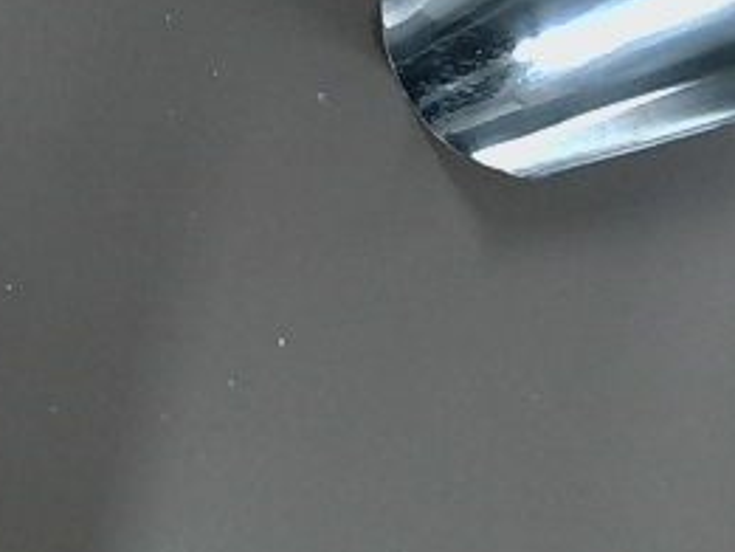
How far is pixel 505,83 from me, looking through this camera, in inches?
around 12.8 inches
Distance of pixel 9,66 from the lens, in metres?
around 0.325 metres
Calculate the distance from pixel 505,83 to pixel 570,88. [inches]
around 0.6 inches
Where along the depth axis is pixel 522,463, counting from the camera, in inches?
around 13.4 inches
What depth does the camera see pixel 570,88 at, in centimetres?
around 32.3 centimetres
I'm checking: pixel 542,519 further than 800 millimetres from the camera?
no
